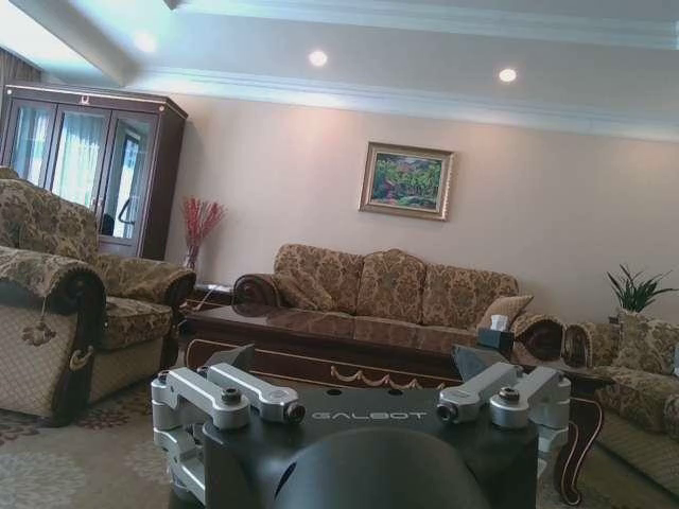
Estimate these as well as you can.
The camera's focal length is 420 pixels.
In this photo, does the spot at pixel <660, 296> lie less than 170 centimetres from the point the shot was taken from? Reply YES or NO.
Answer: NO
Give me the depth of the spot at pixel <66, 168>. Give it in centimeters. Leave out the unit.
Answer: 371
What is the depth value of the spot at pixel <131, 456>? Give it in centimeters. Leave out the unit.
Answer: 149
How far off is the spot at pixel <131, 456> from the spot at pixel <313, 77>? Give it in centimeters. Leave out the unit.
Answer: 340
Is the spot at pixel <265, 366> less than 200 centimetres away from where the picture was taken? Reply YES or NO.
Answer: YES
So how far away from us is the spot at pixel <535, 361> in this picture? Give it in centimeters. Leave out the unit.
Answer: 166
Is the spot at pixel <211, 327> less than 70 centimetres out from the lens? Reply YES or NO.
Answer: NO
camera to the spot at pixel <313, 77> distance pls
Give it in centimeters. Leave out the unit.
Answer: 385
